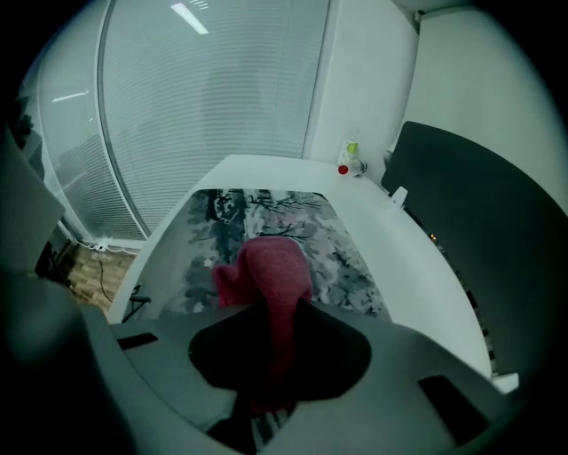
What's the distance to the cloth at <271, 266> from the camera position?
Answer: 11.0 cm
Checking: how far is the spot at <254, 227> from the cloth at <271, 266>?
Answer: 10.6 cm
Which lies at the greater depth: the spot at <300, 291> or the spot at <200, 232>?
Answer: the spot at <200, 232>
Distance of the spot at <255, 277> from the lens?
Answer: 10.9 cm
dist the spot at <255, 277> to the spot at <201, 262>?
Answer: 8.5 cm
what's the gap in depth from the spot at <254, 227> to the spot at <358, 192>
Answer: 16.4 cm
What's the spatial distance between the spot at <200, 232> and the spot at <329, 171>?
Answer: 48.3 cm
